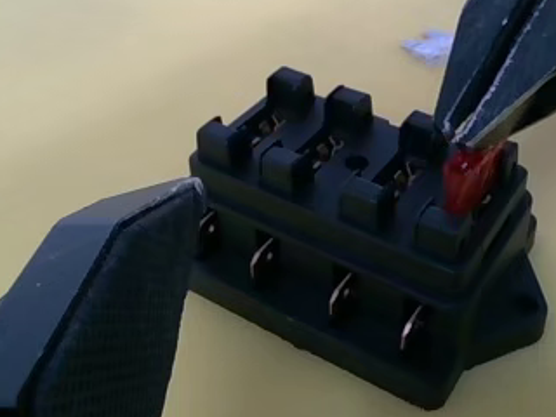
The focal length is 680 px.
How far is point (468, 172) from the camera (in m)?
0.12
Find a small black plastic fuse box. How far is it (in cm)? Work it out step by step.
Position in the image: (362, 245)
Edge pixels: (327, 359), (409, 116)
Apparent span = sqrt((409 - 327)**2 + (359 - 116)**2) = 256 px
Actual span ~ 5.1 cm
Depth = focal length * actual span / apparent span = 680 * 5.1 / 256 = 13.5 cm
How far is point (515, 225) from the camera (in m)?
0.14
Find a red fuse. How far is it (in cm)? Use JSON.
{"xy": [469, 179], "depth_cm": 12.1}
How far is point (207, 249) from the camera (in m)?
0.15
